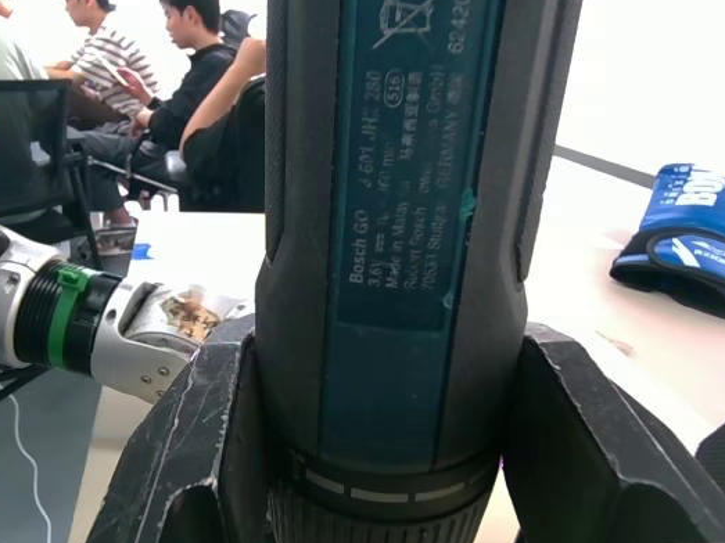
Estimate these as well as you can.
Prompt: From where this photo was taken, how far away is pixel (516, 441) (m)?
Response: It's 0.078 m away.

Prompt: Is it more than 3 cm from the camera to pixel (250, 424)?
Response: Yes

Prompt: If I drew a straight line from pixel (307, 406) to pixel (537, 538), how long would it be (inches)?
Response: It comes to 1.4 in.

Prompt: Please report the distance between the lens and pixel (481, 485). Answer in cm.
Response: It's 8.0 cm away.

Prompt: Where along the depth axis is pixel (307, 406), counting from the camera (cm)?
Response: Depth: 7.1 cm.

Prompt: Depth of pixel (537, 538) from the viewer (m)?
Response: Close to 0.073 m.

